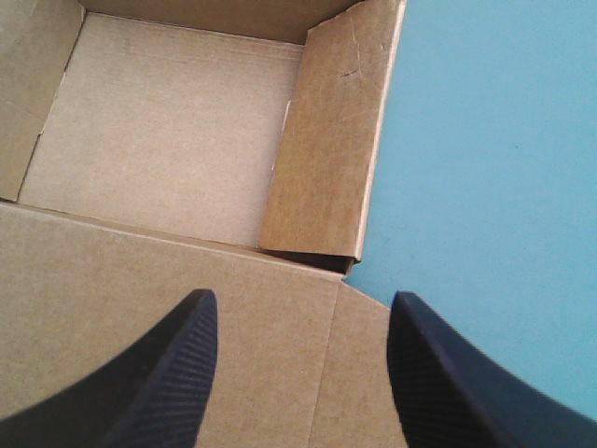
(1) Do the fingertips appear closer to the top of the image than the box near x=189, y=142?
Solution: No.
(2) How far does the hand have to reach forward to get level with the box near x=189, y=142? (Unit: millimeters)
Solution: About 260 millimeters.
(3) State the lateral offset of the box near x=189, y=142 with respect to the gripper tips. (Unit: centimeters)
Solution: It's 8.8 centimeters to the left.
